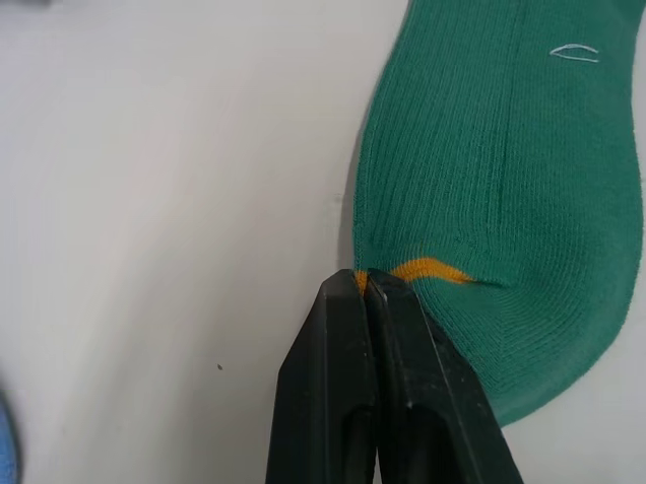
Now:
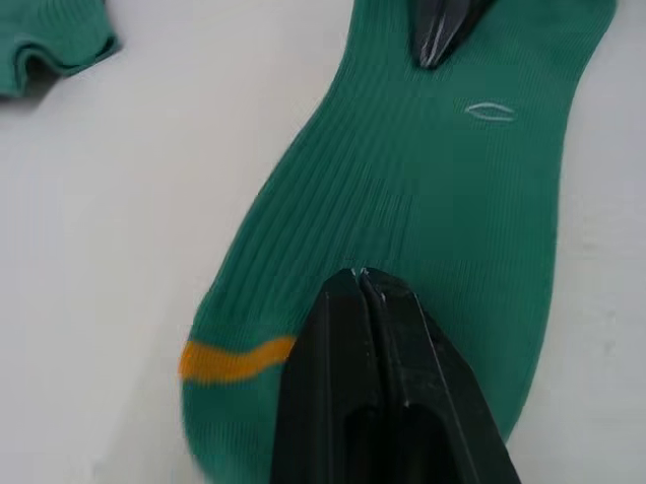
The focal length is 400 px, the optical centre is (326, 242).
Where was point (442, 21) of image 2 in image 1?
out of view
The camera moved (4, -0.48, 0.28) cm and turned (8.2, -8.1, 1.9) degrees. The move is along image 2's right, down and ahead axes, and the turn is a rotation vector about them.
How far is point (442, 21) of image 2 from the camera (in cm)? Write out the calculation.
Match in image 1: out of view, so can't triangulate
Depth ≈ 13.3 cm
